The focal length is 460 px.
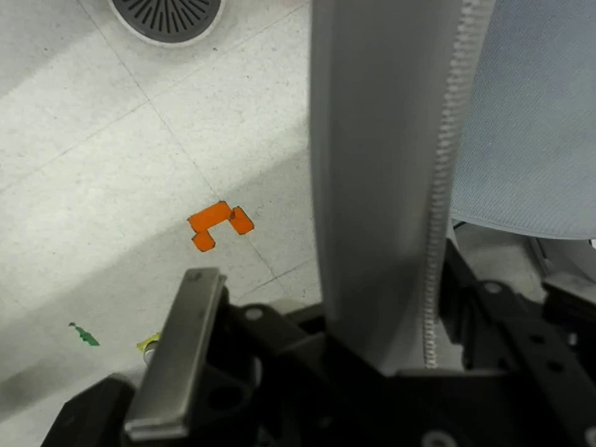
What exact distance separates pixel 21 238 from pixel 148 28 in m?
0.606

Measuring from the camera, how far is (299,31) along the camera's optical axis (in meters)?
0.985

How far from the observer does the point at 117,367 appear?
1.330 meters

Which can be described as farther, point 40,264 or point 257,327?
point 40,264

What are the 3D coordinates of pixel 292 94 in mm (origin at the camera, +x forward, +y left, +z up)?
(1037, 11, 293)

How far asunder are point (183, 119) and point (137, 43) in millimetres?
177

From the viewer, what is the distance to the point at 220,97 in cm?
104.0

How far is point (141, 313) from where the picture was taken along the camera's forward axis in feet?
4.140

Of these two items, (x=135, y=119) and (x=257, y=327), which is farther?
(x=135, y=119)

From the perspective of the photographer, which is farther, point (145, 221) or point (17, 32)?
point (145, 221)

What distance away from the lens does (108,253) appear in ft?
3.909

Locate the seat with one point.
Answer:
(581,118)

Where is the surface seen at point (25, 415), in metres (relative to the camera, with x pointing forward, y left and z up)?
(1.392, 0.789, -0.559)

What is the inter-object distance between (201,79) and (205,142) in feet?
0.464

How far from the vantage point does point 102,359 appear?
131.8 centimetres

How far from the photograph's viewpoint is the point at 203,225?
1.162 meters

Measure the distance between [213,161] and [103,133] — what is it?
24.7cm

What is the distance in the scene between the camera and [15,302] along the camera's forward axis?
4.080ft
